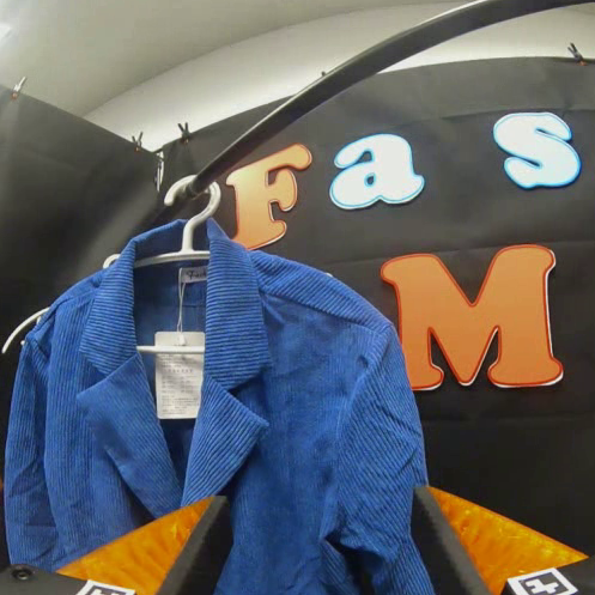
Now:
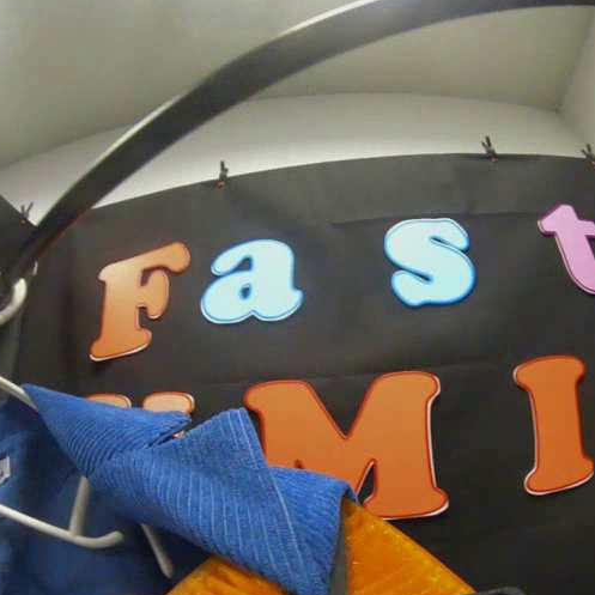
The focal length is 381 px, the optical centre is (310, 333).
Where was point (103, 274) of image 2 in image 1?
[230, 179]
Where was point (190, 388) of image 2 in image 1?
[330, 267]
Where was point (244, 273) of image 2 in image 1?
[366, 164]
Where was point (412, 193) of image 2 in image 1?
[512, 90]
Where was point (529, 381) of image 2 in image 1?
out of view
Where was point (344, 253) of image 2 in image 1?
[457, 142]
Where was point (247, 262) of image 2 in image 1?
[367, 155]
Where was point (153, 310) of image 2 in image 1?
[285, 204]
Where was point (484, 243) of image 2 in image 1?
[585, 135]
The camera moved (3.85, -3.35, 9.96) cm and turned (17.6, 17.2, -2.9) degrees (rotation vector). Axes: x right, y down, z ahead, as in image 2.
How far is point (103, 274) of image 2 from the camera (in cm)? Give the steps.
In image 1: (230, 179)
Lens distortion: too large to triangulate
Estimated depth ≈ 97.3 cm
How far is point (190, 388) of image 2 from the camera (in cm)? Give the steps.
In image 1: (330, 267)
Lens distortion: too large to triangulate
Estimated depth ≈ 78.5 cm
